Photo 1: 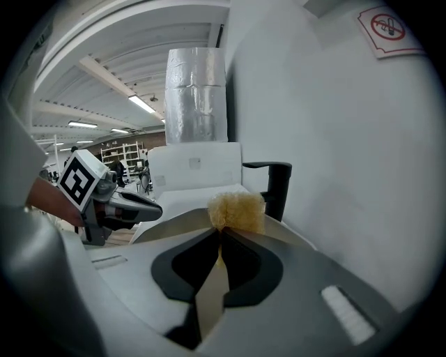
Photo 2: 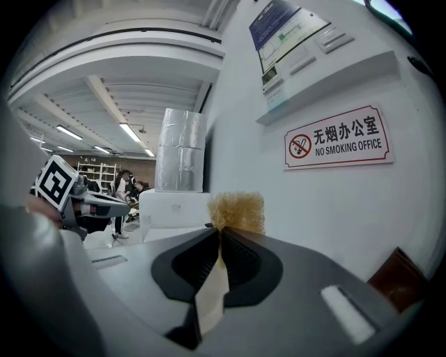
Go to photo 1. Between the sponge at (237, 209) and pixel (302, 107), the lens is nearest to the sponge at (237, 209).
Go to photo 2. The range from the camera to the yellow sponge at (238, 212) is 11.3cm.
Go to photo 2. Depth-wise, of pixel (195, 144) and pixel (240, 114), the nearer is pixel (240, 114).
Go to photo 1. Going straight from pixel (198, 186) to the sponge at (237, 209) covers 46.3cm.
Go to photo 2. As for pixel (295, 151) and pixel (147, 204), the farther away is pixel (147, 204).
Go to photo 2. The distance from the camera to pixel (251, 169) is 41.0cm.
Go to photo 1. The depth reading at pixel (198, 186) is 55.2cm.
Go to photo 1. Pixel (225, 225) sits 10.9cm from the camera.
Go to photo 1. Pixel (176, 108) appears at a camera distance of 50.0cm.
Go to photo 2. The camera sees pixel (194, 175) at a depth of 78.4cm.
